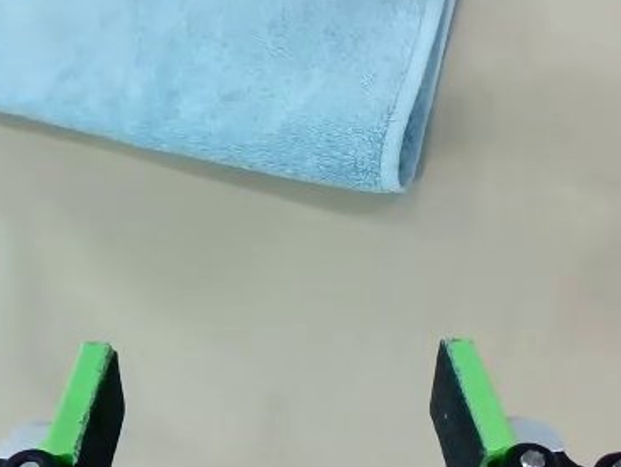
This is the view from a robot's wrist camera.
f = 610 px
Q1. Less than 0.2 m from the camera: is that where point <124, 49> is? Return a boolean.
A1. False

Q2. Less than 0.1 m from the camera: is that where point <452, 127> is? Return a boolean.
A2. False

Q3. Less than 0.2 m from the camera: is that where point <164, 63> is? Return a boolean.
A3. False

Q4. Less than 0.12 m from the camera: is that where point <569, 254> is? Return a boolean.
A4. False

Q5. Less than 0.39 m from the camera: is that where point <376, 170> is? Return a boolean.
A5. True

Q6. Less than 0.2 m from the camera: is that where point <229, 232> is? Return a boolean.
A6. False

